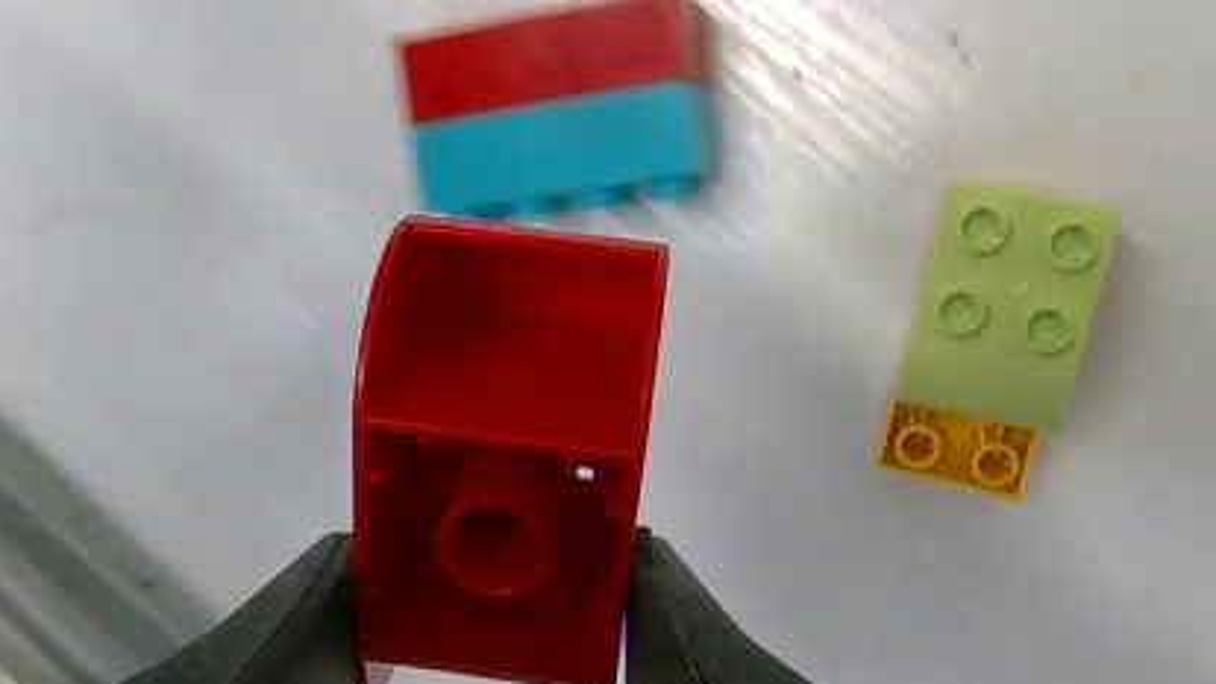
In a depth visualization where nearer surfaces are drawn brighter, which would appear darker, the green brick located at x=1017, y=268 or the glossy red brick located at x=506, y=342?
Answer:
the green brick
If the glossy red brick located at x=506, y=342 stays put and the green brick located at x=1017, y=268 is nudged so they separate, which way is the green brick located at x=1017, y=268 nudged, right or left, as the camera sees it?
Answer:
right
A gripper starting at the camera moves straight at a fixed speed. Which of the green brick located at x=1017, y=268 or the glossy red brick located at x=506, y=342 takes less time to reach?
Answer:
the glossy red brick
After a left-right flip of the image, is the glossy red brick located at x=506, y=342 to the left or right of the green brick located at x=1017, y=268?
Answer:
right
